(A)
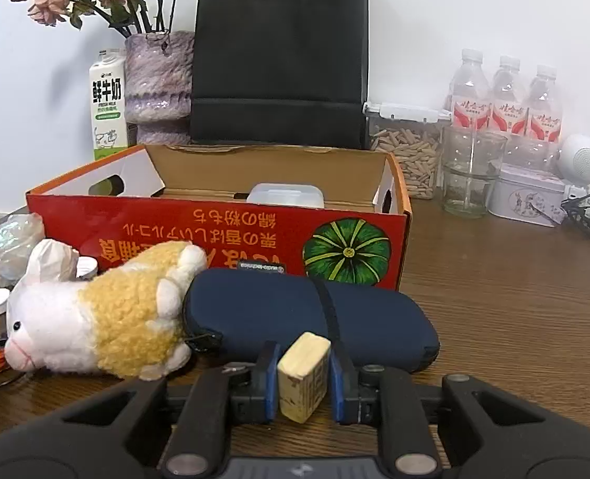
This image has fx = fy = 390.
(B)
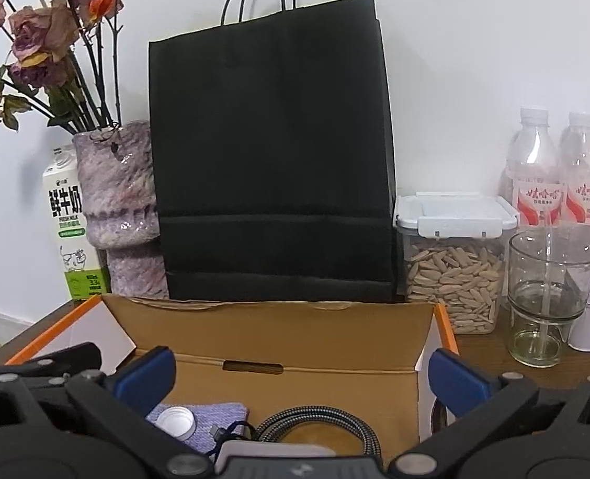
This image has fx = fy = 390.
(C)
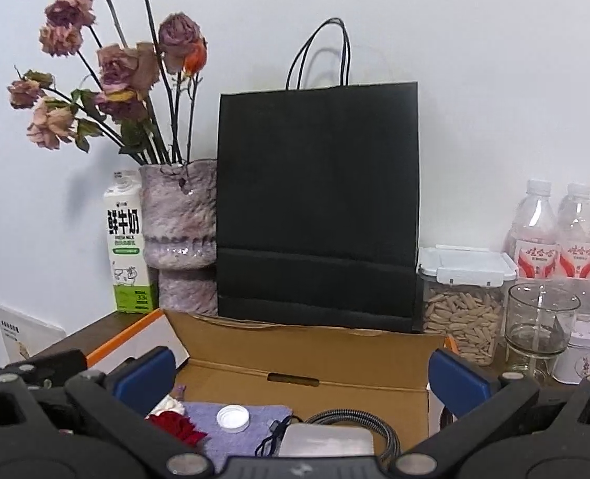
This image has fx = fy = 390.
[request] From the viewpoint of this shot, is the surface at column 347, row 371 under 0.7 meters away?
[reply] yes
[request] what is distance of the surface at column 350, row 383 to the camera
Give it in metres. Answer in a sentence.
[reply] In this image, the depth of the surface at column 350, row 383 is roughly 0.405 meters.
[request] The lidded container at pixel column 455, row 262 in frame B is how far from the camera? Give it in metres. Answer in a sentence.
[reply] The z-distance from the camera to the lidded container at pixel column 455, row 262 in frame B is 0.343 meters.
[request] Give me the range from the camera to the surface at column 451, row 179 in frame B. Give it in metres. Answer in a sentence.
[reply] The distance between the lens and the surface at column 451, row 179 in frame B is 0.428 meters.
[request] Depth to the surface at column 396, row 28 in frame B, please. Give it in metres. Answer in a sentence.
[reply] The estimated depth of the surface at column 396, row 28 in frame B from the camera is 0.391 meters.
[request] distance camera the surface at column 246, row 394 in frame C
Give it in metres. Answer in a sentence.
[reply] The distance from the camera to the surface at column 246, row 394 in frame C comes out to 0.395 meters.
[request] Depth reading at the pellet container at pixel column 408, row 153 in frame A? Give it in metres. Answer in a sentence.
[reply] The estimated depth of the pellet container at pixel column 408, row 153 in frame A from the camera is 0.509 meters.
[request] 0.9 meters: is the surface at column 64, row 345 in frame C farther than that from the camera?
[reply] no
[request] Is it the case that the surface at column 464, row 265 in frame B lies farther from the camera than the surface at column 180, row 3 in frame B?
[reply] no
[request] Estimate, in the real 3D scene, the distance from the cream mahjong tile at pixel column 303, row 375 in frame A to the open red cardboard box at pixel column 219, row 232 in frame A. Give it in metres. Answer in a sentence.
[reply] A string stretched from the cream mahjong tile at pixel column 303, row 375 in frame A to the open red cardboard box at pixel column 219, row 232 in frame A would measure 0.169 meters.
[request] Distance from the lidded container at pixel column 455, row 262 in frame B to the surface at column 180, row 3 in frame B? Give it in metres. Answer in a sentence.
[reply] The 3D distance between the surface at column 180, row 3 in frame B and the lidded container at pixel column 455, row 262 in frame B comes to 0.479 meters.
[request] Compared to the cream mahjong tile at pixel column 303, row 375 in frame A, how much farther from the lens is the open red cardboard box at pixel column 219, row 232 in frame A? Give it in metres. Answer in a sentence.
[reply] From the viewpoint, the open red cardboard box at pixel column 219, row 232 in frame A is farther than the cream mahjong tile at pixel column 303, row 375 in frame A by approximately 0.151 meters.
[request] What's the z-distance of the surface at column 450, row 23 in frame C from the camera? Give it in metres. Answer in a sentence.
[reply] Relative to the camera, the surface at column 450, row 23 in frame C sits at a depth of 0.450 meters.
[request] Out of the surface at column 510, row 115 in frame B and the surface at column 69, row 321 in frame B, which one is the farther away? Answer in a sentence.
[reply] In terms of distance to the camera, between the surface at column 510, row 115 in frame B and the surface at column 69, row 321 in frame B the larger belongs to the surface at column 510, row 115 in frame B.
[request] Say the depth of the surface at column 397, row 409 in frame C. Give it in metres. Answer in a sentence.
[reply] Seen from the camera, the surface at column 397, row 409 in frame C lies at a depth of 0.361 meters.
